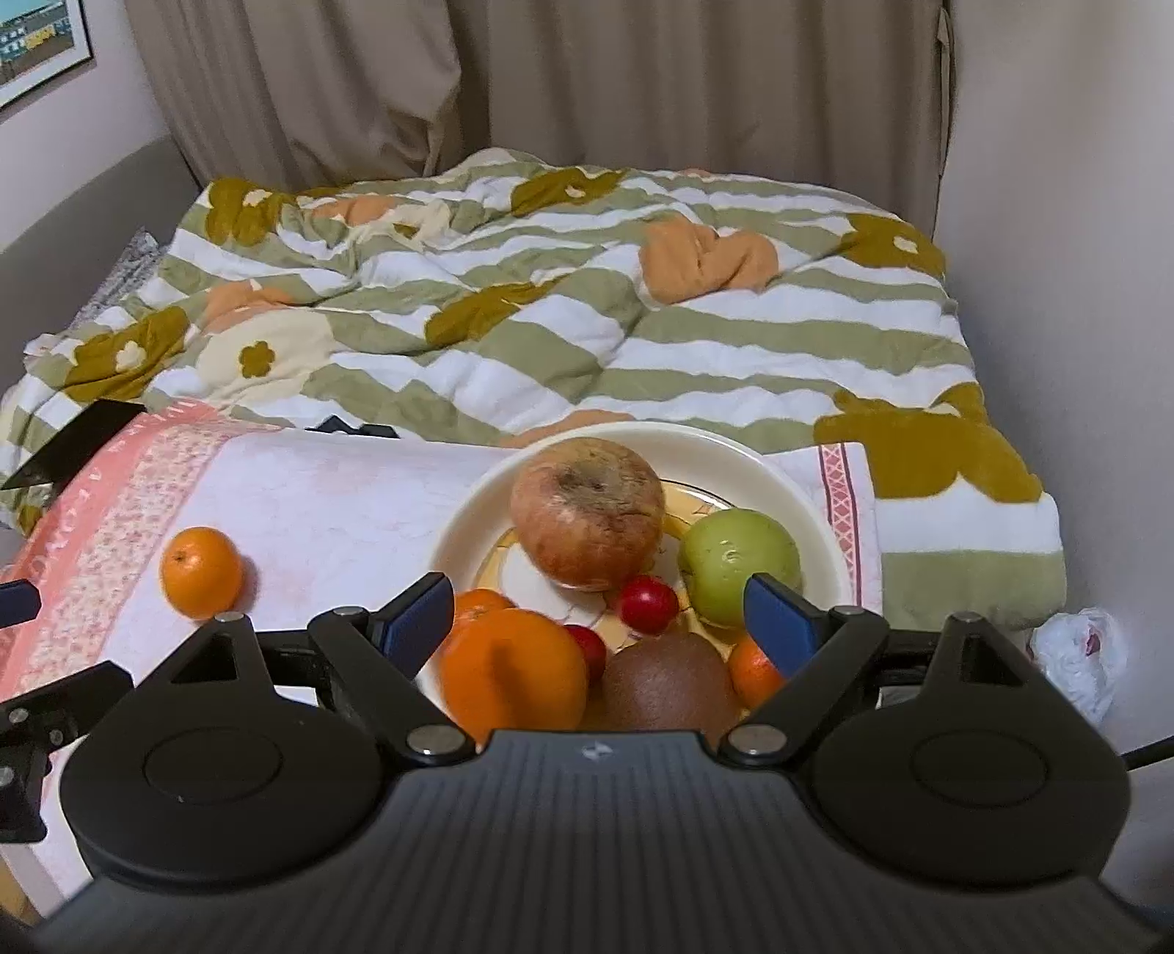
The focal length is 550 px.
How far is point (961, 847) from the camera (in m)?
0.033
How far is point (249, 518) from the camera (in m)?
0.327
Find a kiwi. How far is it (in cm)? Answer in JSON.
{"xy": [670, 680], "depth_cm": 19.6}
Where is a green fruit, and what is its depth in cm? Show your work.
Location: (727, 548)
Edge pixels: (688, 591), (787, 533)
Span in pixels = sqrt((787 - 688)**2 + (591 - 533)**2) = 115 px
Real span ~ 5.0 cm
Depth = focal length * real span / span in pixels = 550 * 5.0 / 115 = 23.9 cm
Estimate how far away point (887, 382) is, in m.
0.604
